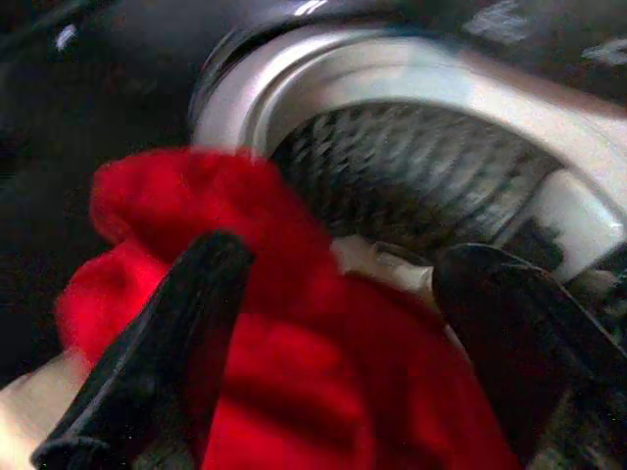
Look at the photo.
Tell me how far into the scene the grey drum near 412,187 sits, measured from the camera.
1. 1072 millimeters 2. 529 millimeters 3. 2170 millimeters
2. 529 millimeters
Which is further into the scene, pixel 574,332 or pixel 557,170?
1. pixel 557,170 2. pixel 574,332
1. pixel 557,170
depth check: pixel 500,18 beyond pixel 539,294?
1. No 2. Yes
2. Yes
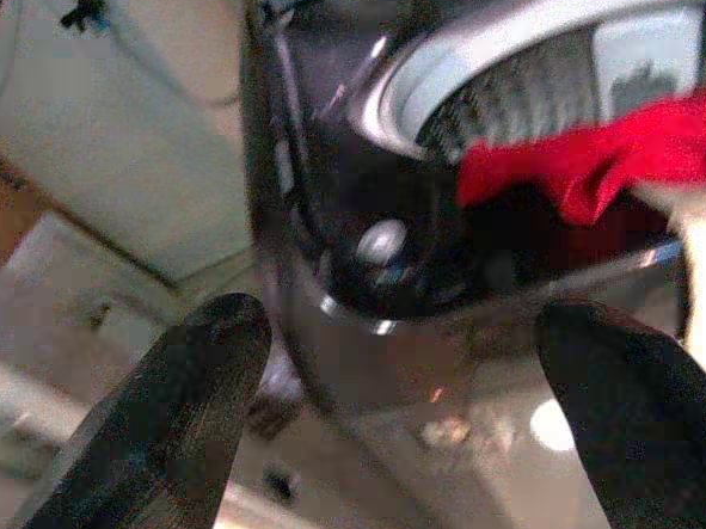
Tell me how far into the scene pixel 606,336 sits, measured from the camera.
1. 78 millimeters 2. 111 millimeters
1. 78 millimeters
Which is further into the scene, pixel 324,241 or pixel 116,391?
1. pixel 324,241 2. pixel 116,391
1. pixel 324,241
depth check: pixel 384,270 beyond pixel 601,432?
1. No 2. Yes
2. Yes
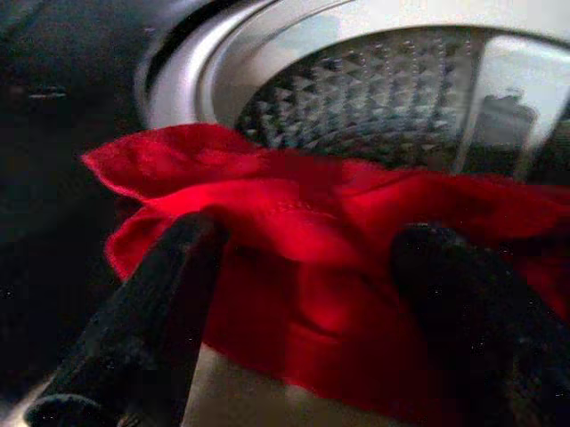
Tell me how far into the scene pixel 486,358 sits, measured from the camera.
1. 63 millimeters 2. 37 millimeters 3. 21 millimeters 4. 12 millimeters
1. 63 millimeters
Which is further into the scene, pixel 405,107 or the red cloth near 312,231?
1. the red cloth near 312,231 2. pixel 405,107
2. pixel 405,107
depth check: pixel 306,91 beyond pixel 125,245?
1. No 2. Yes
2. Yes
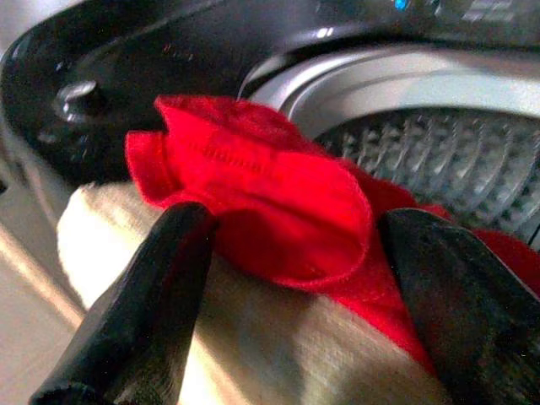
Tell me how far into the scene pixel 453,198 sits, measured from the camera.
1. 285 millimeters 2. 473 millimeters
2. 473 millimeters
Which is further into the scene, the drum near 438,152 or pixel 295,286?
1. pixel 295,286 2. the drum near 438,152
2. the drum near 438,152
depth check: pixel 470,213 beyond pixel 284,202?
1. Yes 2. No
1. Yes
